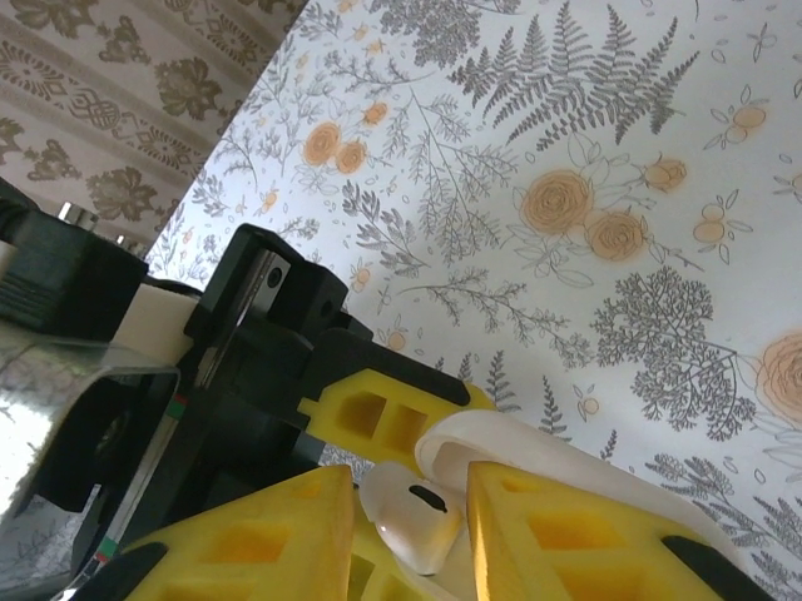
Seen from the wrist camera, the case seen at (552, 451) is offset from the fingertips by 2.5 cm right.
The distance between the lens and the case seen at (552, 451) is 8.6 cm.
